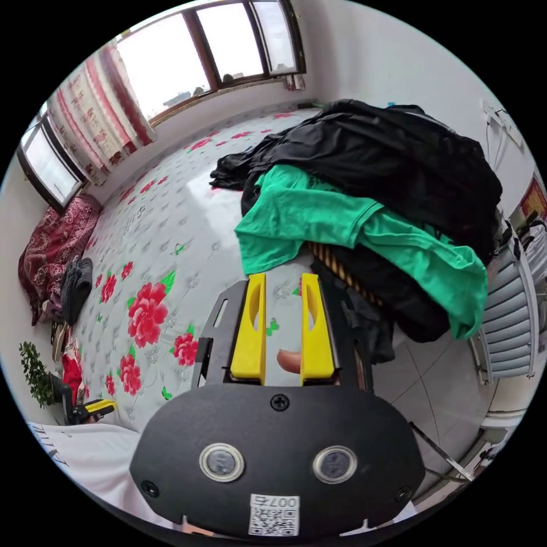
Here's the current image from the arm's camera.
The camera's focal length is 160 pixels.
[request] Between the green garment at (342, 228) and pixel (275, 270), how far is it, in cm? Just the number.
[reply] 16.2
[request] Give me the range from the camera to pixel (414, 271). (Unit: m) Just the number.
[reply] 0.195
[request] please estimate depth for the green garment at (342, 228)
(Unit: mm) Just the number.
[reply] 255
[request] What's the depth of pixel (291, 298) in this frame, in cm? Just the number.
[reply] 31.6
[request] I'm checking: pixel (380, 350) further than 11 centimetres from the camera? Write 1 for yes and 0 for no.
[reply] 1
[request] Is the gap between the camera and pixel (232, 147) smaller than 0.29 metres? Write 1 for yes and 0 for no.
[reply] 0
